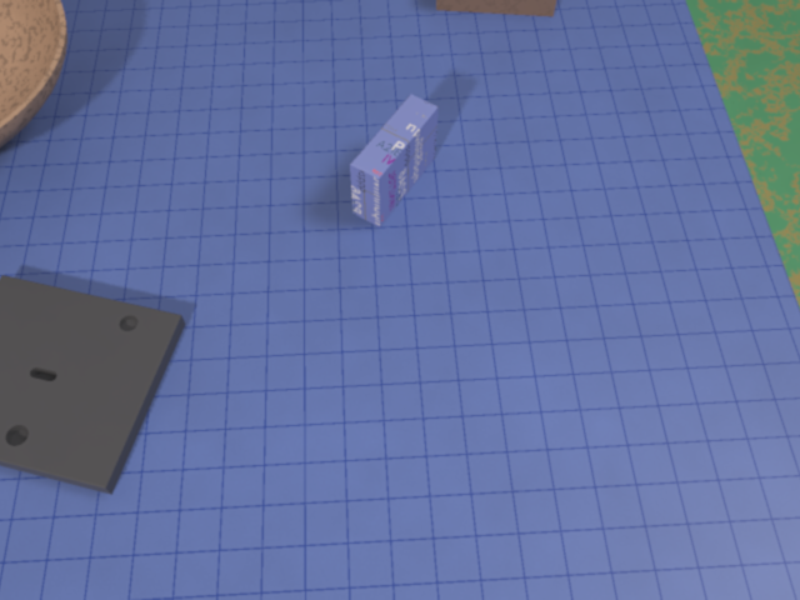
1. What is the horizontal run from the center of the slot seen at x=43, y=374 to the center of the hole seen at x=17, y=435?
1.1 inches.
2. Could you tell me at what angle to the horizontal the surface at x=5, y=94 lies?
27°.
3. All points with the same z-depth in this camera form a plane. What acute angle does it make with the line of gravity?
59°.
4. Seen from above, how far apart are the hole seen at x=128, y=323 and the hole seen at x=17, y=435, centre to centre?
2.5 inches.
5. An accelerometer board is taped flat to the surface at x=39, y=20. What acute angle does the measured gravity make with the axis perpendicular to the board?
46°.
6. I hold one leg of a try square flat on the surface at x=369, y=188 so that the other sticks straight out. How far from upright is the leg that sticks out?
90°.
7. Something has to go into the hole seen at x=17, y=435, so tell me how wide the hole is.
0.4 inches.
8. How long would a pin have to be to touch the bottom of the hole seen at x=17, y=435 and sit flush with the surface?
0.2 inches.
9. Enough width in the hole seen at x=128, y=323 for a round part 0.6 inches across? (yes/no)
No.
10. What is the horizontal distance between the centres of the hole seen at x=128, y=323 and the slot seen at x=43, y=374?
1.6 inches.
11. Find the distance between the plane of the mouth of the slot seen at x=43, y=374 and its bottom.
0.2 inches.
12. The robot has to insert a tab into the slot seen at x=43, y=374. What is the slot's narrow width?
0.2 inches.
